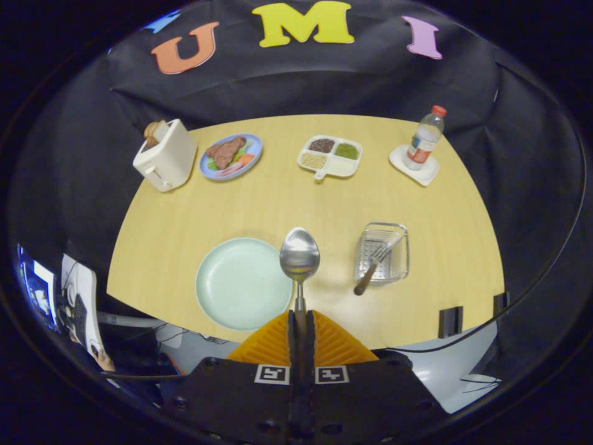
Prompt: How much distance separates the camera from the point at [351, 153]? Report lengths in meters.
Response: ~0.511 meters

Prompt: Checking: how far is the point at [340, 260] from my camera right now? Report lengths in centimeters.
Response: ~37.3 centimeters

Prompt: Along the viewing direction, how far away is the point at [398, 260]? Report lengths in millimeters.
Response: ~332 millimeters

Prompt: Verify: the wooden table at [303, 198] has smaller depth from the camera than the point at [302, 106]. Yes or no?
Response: Yes

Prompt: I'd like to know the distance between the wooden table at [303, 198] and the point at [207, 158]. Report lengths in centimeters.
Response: ~36.9 centimeters

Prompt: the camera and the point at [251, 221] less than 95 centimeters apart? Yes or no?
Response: Yes

